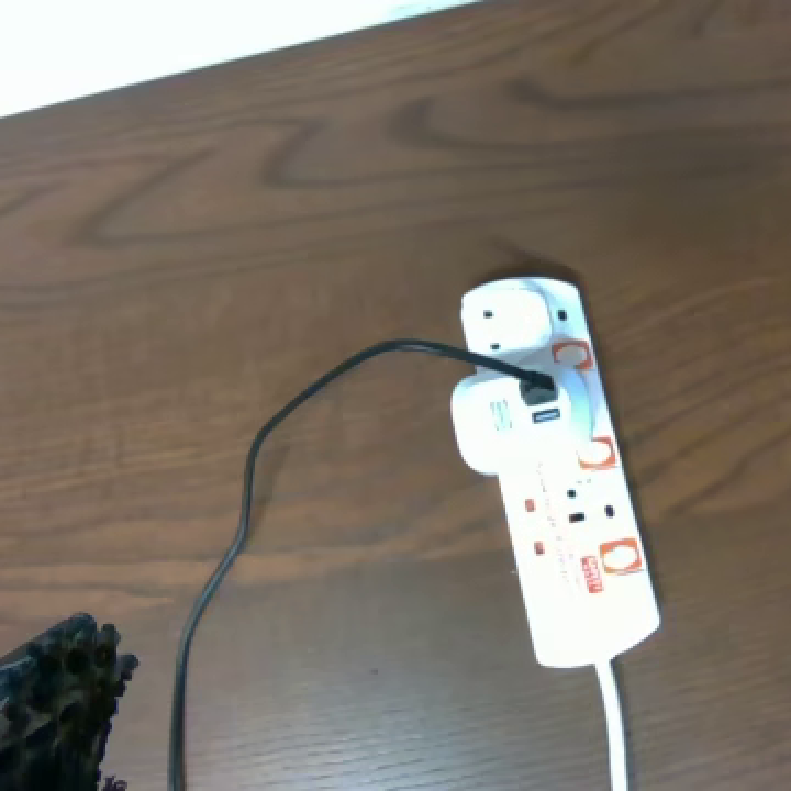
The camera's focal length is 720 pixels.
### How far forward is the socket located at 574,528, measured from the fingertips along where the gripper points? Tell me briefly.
The socket located at 574,528: 9.2 inches.

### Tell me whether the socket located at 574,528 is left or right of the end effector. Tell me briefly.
Right.

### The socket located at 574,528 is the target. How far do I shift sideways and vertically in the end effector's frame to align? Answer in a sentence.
Move the gripper 2.6 inches to the right and 5.7 inches down.

